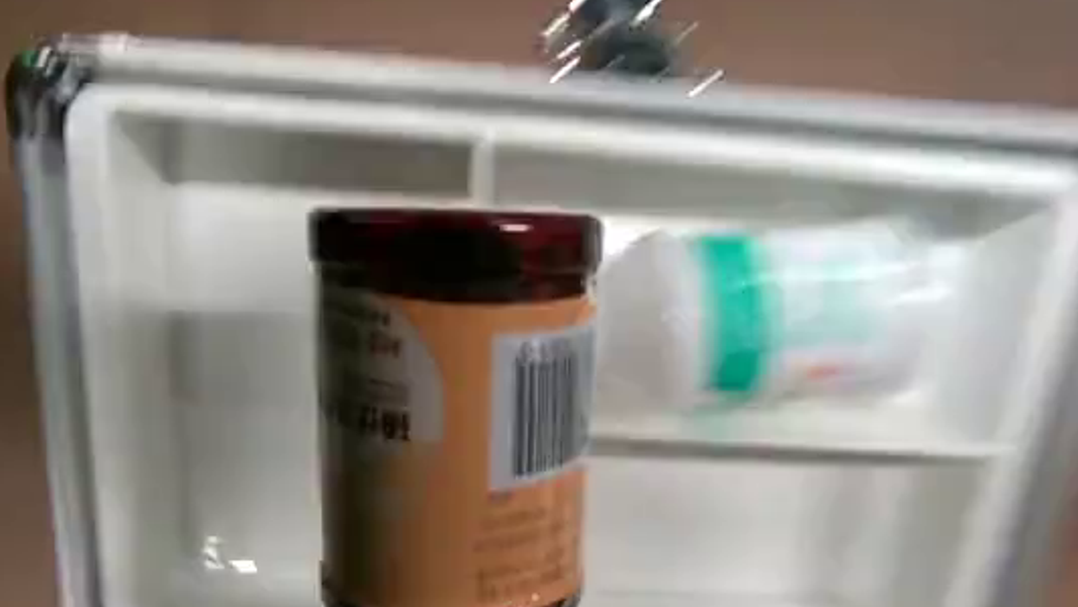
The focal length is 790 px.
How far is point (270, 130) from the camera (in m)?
0.173
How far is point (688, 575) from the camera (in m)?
0.256
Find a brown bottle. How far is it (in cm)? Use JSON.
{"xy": [456, 314], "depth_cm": 10.5}
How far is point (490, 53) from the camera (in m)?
0.273
